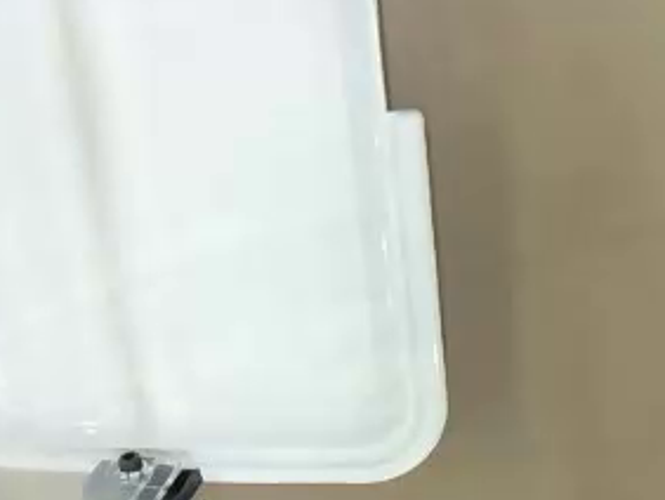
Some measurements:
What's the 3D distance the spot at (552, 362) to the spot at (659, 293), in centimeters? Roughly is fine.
6 centimeters
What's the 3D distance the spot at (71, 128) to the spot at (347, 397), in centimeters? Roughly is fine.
19 centimeters
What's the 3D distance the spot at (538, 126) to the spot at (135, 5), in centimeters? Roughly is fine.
19 centimeters
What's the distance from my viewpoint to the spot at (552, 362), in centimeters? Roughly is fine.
40 centimeters
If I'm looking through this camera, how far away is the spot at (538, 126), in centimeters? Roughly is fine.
37 centimeters
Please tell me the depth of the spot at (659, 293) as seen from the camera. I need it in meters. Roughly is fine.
0.38 meters
